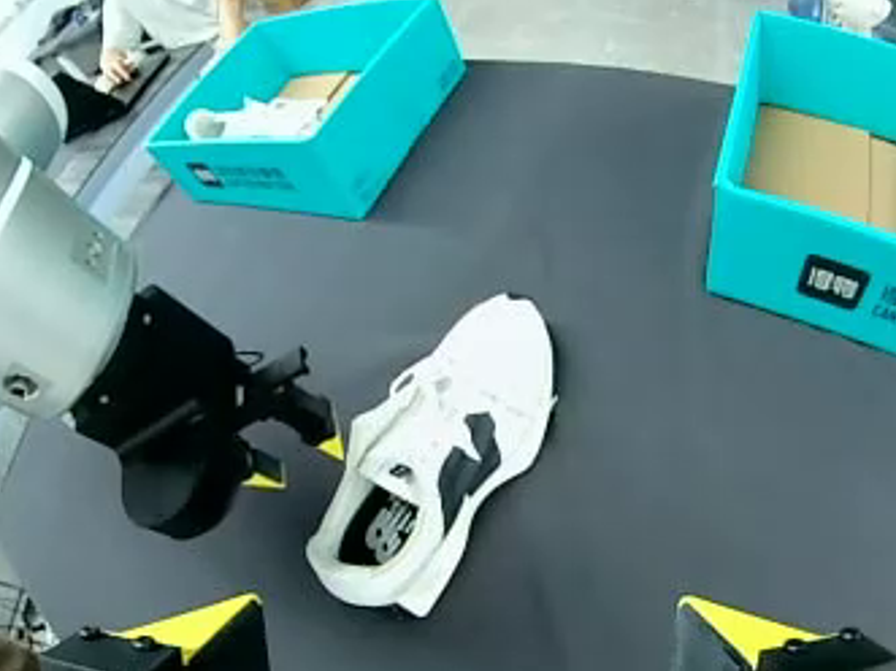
**If the photo is cropped starting at the upper edge, would the teal shoebox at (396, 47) be removed before the shoe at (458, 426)? Return JSON.**
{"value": "yes"}

**Sweeping a ruler's edge bottom-to-top across the picture, which object does it meet first, the shoe or the teal shoebox? Return JSON.**
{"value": "the shoe"}

